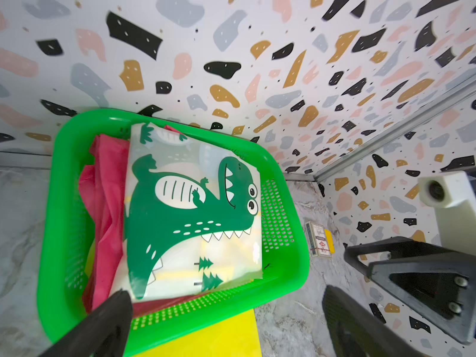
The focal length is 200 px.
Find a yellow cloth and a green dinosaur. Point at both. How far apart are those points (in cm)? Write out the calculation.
Yellow cloth: at (212, 337), depth ≈ 28.9 cm
Green dinosaur: at (176, 211), depth ≈ 24.4 cm
Difference across the image ≈ 18.1 cm
Depth difference = 28.9 - 24.4 = 4.5 cm
Distance = sqrt(difference across the image^2 + depth difference^2) = sqrt(18.1^2 + 4.5^2) = 18.7 cm
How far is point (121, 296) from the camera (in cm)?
8.8
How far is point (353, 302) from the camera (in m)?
0.08
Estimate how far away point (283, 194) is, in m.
0.39
